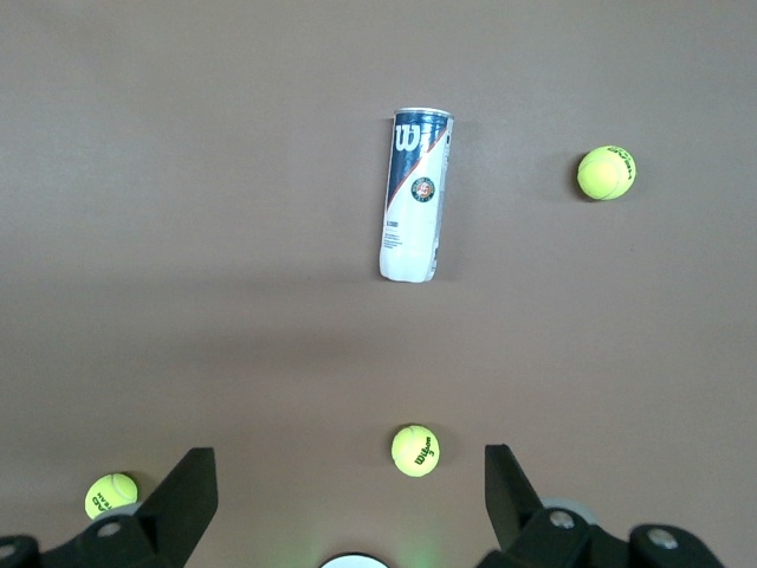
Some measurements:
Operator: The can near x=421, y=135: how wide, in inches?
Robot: 2.8
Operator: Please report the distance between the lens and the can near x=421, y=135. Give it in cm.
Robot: 54.2
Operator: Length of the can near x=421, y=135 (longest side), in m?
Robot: 0.208
